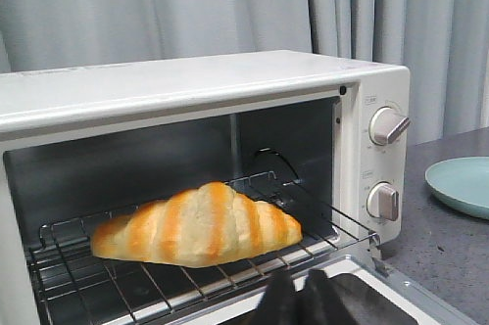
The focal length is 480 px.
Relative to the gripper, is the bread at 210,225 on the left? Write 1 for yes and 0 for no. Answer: 1
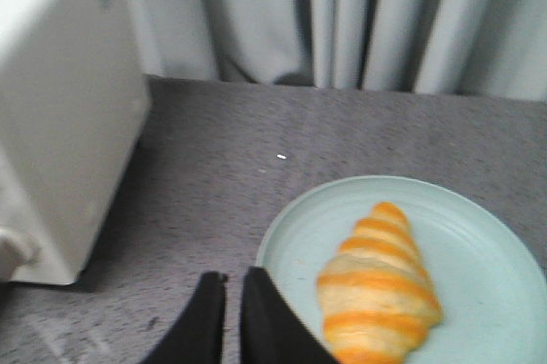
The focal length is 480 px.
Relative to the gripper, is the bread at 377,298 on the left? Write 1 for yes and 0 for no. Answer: 0
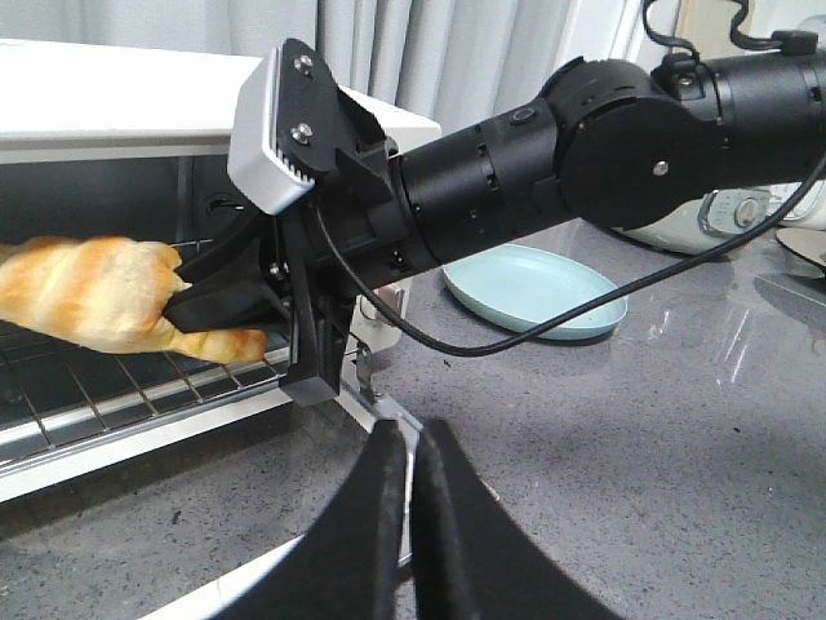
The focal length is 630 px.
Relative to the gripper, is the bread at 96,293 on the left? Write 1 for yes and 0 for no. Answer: 1
